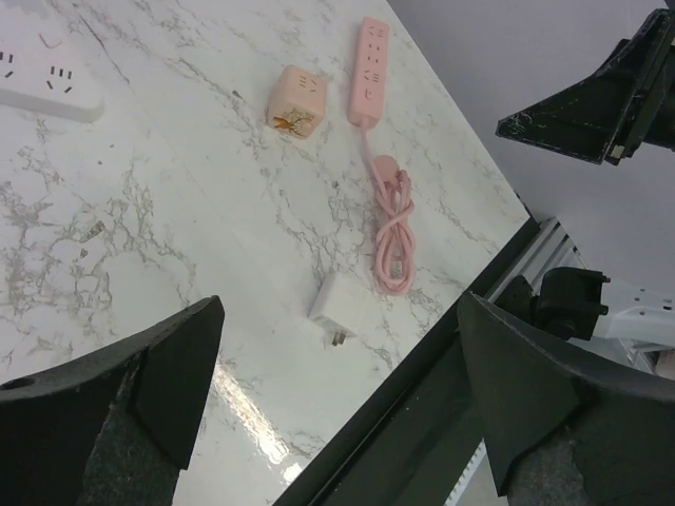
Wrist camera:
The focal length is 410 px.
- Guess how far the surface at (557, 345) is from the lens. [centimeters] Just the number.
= 9.7
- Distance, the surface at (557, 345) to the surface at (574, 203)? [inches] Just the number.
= 31.2
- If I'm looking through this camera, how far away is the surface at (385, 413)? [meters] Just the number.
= 0.475
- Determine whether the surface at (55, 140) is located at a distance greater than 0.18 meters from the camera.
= yes
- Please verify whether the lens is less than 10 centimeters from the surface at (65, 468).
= yes
